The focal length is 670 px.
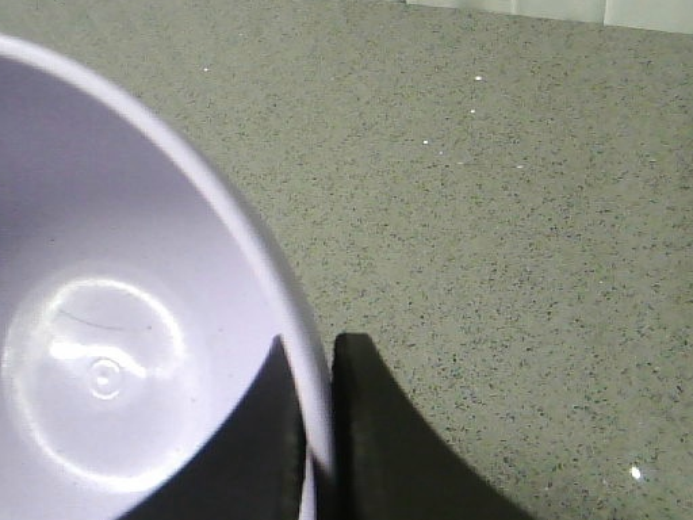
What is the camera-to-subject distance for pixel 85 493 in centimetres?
16.0

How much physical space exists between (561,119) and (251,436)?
0.583 meters

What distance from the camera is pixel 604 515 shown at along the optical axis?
1.348ft

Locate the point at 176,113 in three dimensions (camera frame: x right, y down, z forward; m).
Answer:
(-0.202, -0.175, 0.785)

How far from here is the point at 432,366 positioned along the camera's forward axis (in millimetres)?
499

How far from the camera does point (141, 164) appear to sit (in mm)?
133

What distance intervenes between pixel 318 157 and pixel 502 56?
216 mm

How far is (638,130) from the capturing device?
1.888 ft

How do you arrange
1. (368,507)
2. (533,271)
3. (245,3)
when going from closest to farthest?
(368,507) → (533,271) → (245,3)

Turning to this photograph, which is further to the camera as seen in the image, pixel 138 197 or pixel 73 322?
pixel 73 322

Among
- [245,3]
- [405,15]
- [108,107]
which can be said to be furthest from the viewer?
[245,3]

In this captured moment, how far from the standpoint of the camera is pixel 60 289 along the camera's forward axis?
0.161 metres

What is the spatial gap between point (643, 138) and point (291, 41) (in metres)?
0.431

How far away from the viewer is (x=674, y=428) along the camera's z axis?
428 millimetres

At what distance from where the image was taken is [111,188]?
0.142 metres

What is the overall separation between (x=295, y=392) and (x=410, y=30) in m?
0.719

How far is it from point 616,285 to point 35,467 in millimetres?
432

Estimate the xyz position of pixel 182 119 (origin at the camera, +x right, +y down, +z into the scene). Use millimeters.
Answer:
(-193, -165, 775)

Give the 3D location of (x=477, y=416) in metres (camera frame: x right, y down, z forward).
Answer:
(0.088, 0.106, 0.468)

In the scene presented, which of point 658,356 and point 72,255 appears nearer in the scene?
point 72,255

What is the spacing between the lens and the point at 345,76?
736 millimetres

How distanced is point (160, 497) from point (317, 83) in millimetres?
711
